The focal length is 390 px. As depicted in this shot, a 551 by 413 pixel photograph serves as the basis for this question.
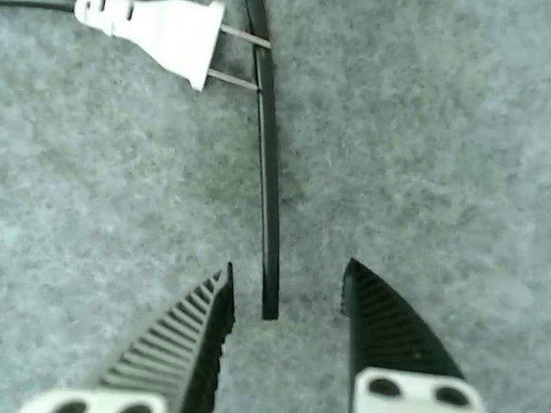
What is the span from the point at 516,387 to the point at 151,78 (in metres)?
0.157

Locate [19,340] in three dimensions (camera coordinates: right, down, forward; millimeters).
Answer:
(-82, 46, 131)

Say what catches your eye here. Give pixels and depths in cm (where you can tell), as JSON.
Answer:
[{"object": "white two-prong plug", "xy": [155, 26], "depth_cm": 9.3}, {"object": "thin black cable", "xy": [269, 172]}]

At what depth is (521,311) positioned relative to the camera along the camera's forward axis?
128 millimetres

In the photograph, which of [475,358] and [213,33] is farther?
[475,358]

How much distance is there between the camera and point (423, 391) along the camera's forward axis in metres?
0.070

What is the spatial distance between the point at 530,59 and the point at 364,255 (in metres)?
0.067

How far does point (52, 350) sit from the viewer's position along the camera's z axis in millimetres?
132

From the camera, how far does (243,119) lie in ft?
0.346

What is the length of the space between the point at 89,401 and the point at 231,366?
0.234 feet

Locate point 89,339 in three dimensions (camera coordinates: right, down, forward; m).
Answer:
(-0.059, 0.045, 0.131)

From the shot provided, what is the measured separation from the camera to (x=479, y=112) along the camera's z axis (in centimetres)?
10.4

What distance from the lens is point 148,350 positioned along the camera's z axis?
85mm

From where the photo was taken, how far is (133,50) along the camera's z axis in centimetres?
9.9

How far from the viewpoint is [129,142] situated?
10.8cm

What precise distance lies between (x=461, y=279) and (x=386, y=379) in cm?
6.5
